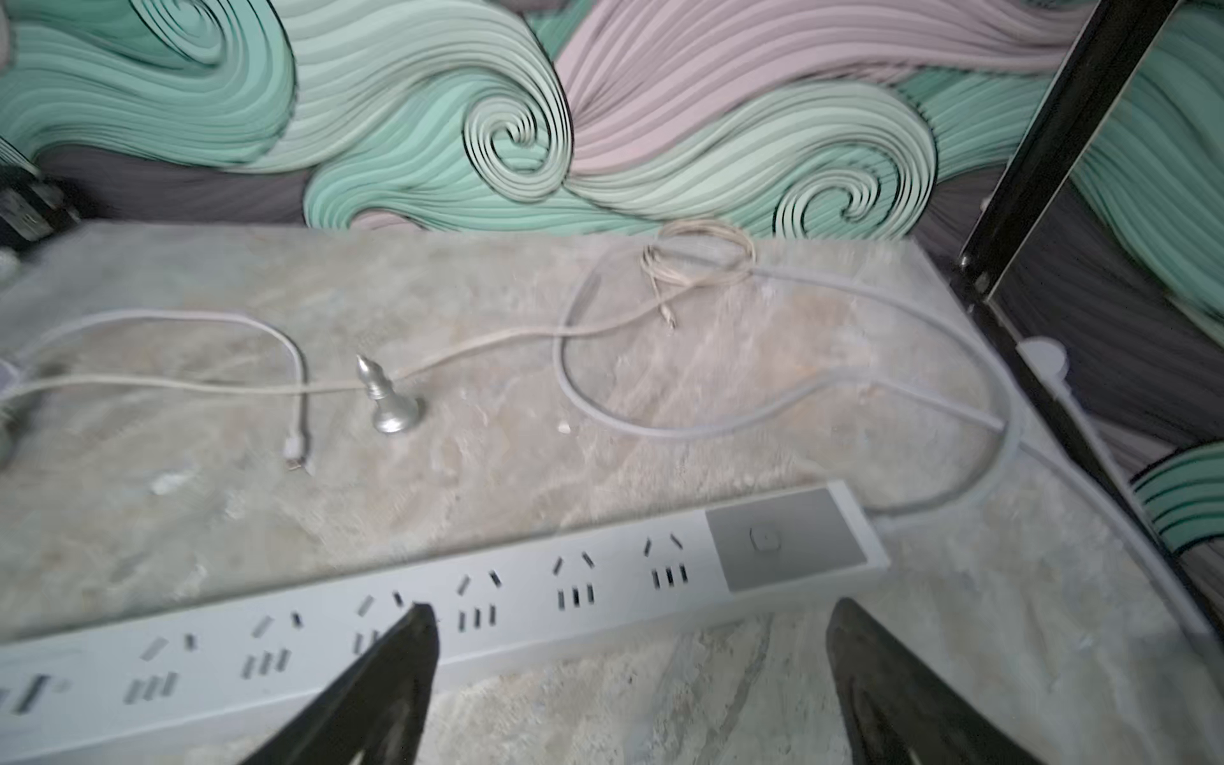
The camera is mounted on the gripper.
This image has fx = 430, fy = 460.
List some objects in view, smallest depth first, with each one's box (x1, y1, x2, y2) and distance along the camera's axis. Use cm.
1. white power strip: [0, 482, 889, 763]; 17.4 cm
2. white charging cable: [14, 309, 309, 469]; 28.5 cm

